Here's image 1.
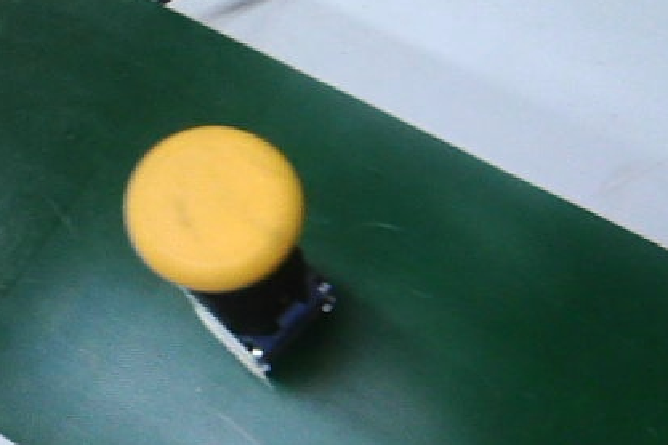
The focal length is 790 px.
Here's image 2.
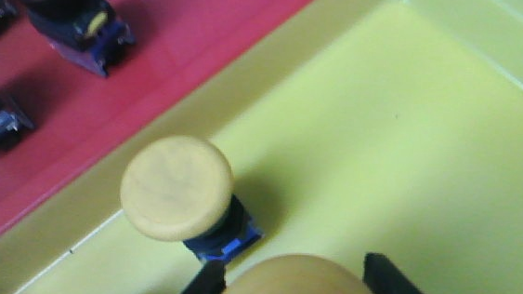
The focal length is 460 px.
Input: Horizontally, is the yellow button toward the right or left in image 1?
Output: Left.
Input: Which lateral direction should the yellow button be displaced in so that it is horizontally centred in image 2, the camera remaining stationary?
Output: Right.
